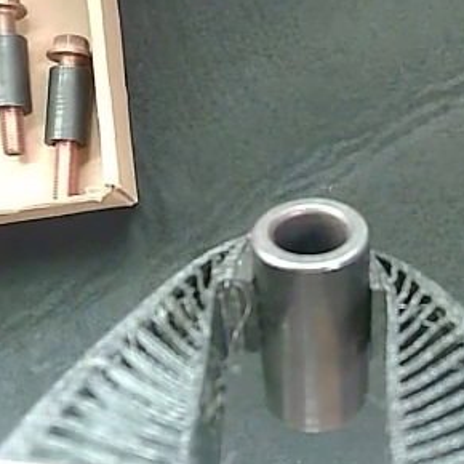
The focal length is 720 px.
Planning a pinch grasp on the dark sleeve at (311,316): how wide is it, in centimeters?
Just about 2 cm.

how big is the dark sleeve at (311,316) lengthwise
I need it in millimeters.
It measures roughly 41 mm.

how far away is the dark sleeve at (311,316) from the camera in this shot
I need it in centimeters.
Its depth is about 12 cm.

